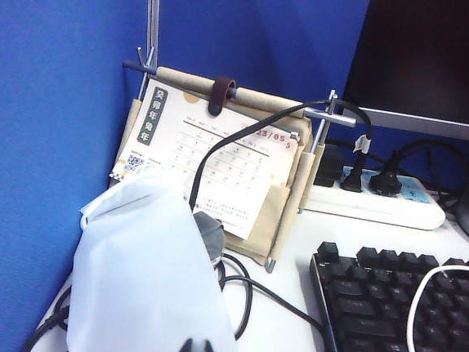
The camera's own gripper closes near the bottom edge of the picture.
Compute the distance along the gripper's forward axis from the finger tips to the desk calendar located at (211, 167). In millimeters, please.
268mm along the approach axis.
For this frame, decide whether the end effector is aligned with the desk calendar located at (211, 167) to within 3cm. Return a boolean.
False
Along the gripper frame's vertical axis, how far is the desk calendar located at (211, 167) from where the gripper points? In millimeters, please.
Move the gripper 71mm down.
